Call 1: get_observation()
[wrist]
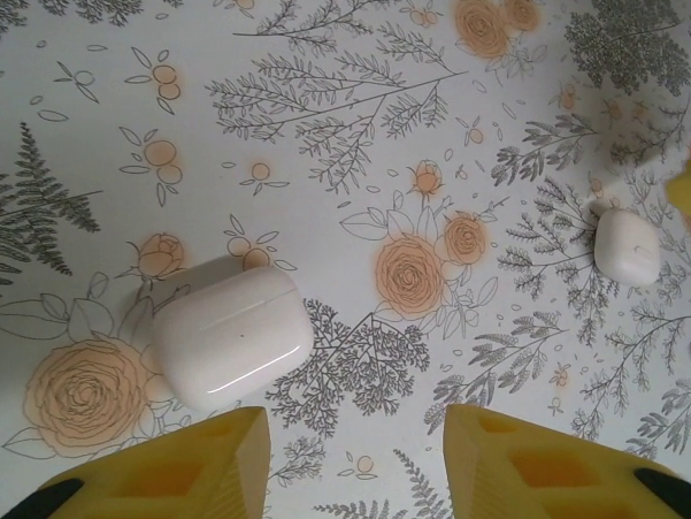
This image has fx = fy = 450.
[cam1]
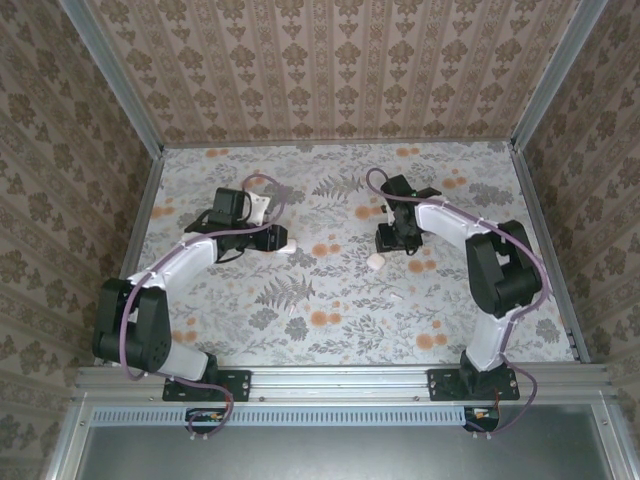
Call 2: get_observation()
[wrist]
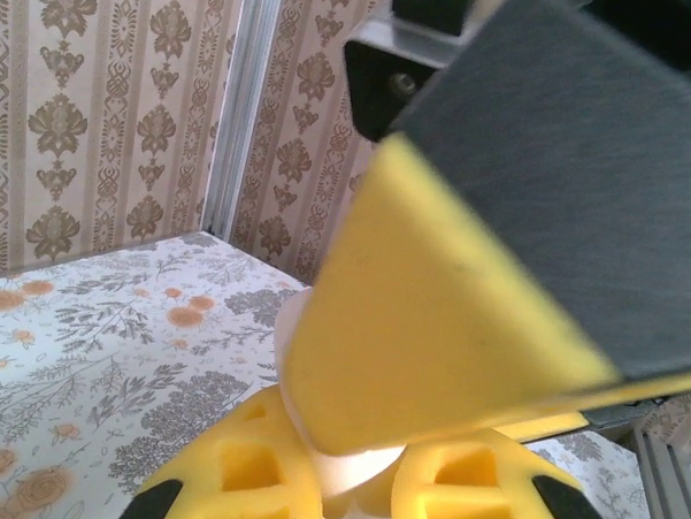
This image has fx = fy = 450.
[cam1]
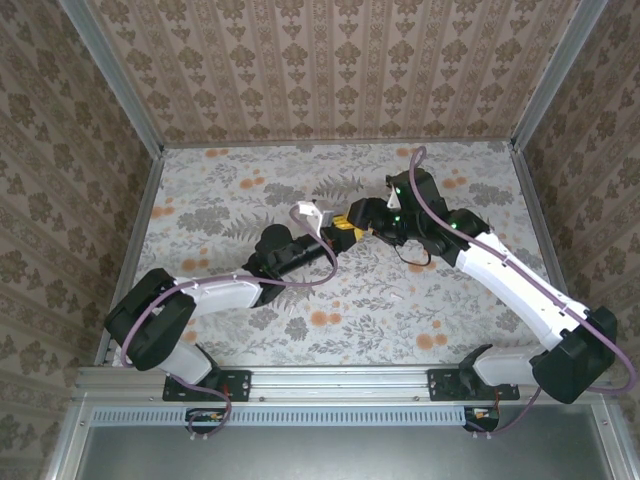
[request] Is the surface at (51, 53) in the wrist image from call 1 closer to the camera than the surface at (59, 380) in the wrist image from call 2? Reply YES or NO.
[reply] YES.
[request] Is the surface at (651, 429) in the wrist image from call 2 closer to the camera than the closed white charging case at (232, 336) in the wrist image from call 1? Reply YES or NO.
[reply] NO.
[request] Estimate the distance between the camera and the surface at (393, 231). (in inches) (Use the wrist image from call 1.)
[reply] 9.0
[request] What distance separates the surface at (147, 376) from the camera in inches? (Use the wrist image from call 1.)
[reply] 6.8
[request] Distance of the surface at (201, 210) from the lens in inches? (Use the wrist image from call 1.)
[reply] 7.6
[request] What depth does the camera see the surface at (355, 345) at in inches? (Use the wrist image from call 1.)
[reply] 8.2
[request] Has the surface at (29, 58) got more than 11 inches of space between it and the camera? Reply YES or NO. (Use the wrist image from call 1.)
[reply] NO.
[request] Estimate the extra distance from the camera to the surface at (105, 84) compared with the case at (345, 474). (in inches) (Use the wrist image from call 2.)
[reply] 18.9
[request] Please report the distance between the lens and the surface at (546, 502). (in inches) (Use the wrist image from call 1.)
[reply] 2.2
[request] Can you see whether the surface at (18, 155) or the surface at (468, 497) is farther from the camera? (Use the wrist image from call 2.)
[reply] surface at (18, 155)
